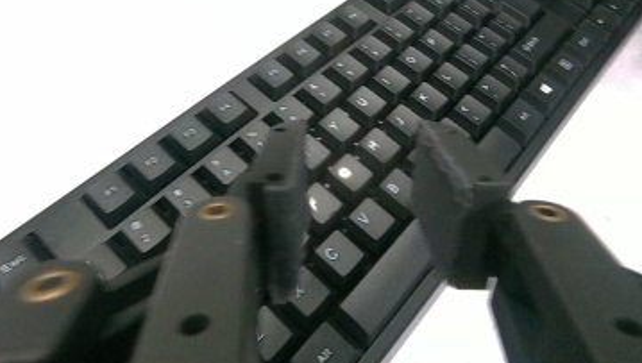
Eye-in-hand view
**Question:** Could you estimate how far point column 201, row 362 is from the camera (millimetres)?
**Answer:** About 48 mm from the camera.

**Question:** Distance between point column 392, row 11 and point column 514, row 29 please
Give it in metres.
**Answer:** approx 0.066 m

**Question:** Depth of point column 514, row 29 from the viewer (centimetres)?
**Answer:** 20.6 cm.

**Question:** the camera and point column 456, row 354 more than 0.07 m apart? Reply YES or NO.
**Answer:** YES

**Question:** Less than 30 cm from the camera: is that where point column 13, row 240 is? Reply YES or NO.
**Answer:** YES

